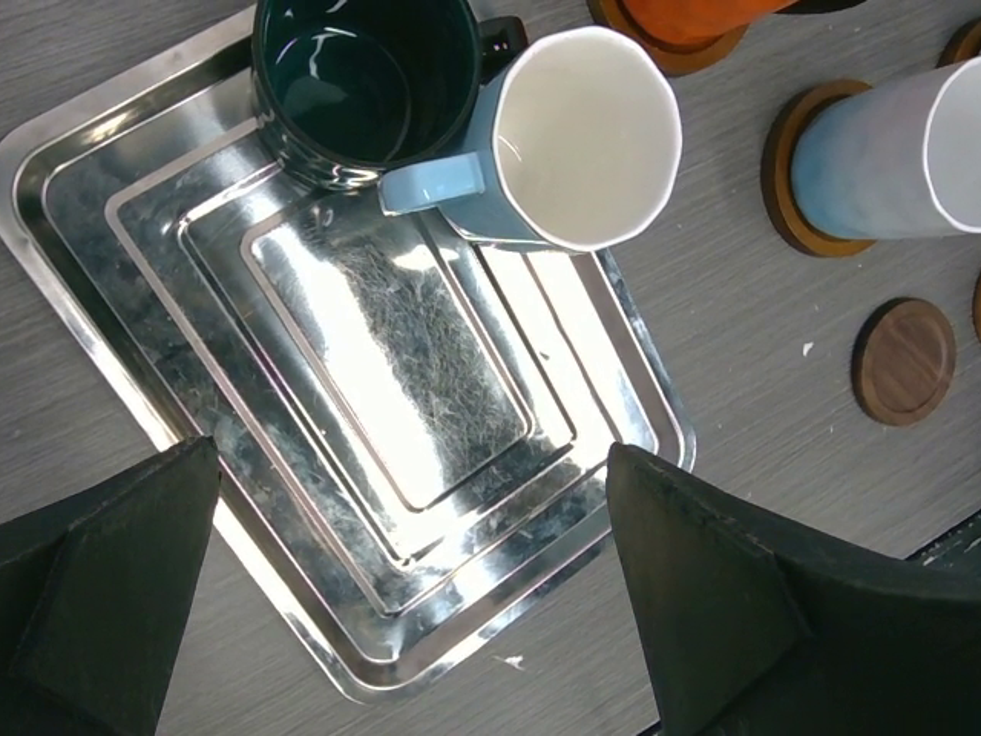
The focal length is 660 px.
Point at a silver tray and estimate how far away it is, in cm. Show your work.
Location: (414, 374)
Opposite edges: (163, 54), (554, 584)
Size in pixels = sqrt((554 - 163)**2 + (584 - 54)**2) = 659 px
Real size ~ 34.9 cm
Depth = focal length * real size / size in pixels = 660 * 34.9 / 659 = 35.0 cm
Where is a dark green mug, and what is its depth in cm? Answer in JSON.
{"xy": [374, 68], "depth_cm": 32.6}
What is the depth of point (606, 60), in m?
0.256
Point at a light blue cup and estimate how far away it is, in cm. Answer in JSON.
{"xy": [595, 184], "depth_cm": 28.2}
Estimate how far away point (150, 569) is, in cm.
11.2
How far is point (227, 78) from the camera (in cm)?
31.6
